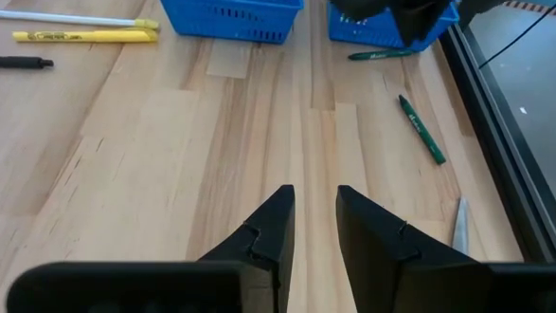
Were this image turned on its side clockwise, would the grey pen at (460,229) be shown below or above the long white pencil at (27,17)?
below
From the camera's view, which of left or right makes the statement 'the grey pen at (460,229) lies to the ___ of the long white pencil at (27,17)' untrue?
left
